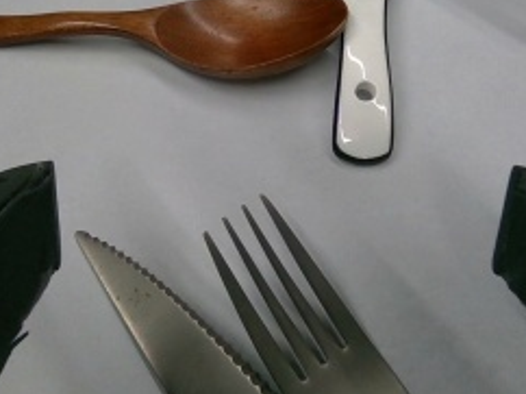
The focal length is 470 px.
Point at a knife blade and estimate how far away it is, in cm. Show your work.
Pixel: (203, 377)
Endpoints: (142, 352), (186, 308)
Span in the image = √((186 − 142)² + (352 − 308)²) = 62 px
Actual span ≈ 1.4 cm
Depth = focal length × actual span ÷ span in the image = 470 × 1.4 ÷ 62 = 10.6 cm
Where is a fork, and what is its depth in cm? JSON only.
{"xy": [335, 373], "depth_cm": 10.6}
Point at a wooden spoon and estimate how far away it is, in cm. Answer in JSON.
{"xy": [248, 33], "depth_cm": 15.6}
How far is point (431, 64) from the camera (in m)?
0.16
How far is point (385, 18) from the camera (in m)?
0.16
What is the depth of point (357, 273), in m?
0.12
